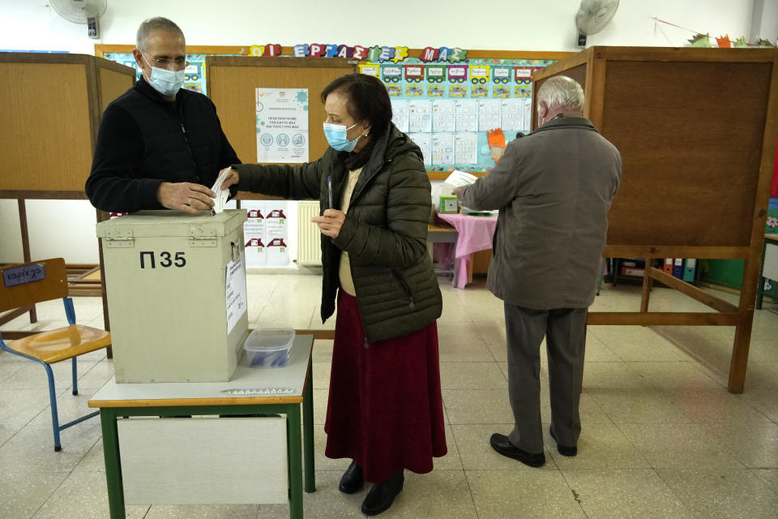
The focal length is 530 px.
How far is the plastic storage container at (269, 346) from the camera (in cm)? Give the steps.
Endpoints: (243, 347), (292, 347)
Actual size ≈ 14.7 cm
Apparent size = 292 - 243 = 49 px
Depth = focal length × actual size / apparent size = 530 × 14.7 / 49 = 159.0 cm
